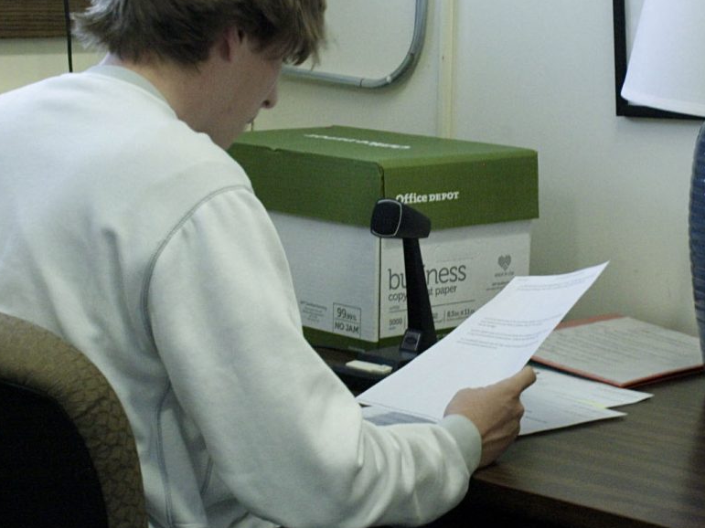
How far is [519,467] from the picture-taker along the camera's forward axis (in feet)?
4.37

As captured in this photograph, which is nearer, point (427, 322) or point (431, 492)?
point (431, 492)

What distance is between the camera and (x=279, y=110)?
2.46 metres

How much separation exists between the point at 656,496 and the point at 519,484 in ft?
0.43

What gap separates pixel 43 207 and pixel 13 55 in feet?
3.64

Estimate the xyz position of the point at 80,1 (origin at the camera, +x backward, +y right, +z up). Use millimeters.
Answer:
(-2224, -453, 439)

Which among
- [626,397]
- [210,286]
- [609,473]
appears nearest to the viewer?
[210,286]

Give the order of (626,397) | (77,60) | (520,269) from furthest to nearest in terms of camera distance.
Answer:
(77,60)
(520,269)
(626,397)

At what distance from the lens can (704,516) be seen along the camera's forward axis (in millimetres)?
1182

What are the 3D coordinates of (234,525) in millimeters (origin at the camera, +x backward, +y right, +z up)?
(-1247, -111, -247)

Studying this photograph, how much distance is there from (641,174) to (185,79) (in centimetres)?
86

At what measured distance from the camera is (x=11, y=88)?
7.03ft

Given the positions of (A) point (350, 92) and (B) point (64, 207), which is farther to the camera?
(A) point (350, 92)

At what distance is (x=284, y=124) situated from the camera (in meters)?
2.45

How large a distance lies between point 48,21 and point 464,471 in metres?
1.24

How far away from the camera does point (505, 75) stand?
2.07 m

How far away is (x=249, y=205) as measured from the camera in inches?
44.1

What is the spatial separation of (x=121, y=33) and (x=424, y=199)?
0.60 meters

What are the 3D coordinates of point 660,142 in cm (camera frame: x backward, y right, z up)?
(-187, 44, 17)

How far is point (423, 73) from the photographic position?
219 cm

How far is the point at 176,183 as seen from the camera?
110 cm

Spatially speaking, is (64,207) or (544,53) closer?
(64,207)

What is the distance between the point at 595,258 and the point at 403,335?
1.34 ft
